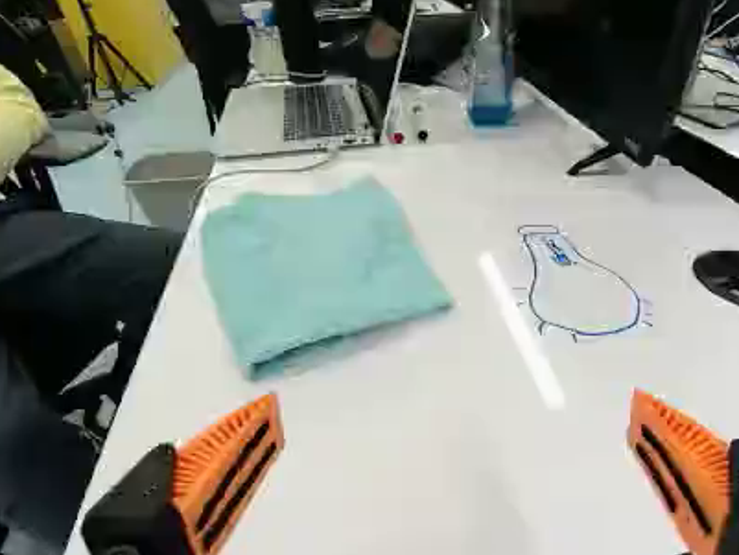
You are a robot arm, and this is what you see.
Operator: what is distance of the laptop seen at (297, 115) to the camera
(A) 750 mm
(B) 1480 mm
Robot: (A)
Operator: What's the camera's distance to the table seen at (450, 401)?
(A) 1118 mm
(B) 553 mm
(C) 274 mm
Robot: (C)
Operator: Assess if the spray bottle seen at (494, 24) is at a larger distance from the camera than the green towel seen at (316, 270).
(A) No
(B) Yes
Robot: (B)
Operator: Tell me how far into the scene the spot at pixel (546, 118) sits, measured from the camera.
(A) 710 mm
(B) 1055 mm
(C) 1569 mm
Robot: (A)
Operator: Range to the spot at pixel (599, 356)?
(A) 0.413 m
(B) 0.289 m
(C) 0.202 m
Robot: (B)
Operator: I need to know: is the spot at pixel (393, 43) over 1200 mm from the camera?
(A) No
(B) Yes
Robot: (A)
